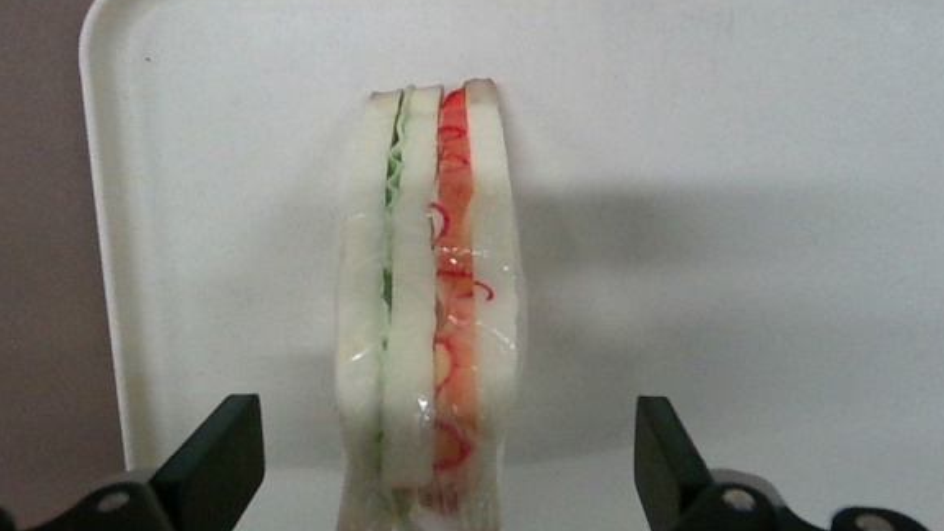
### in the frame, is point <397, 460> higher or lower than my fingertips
Point <397, 460> is lower in the frame.

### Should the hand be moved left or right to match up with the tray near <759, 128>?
Looks like right.

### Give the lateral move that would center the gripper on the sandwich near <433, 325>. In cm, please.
0.5 centimeters left, approximately.

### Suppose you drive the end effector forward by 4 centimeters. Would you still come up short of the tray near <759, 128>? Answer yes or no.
yes

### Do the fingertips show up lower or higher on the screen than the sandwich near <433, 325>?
The fingertips are lower in the photo.

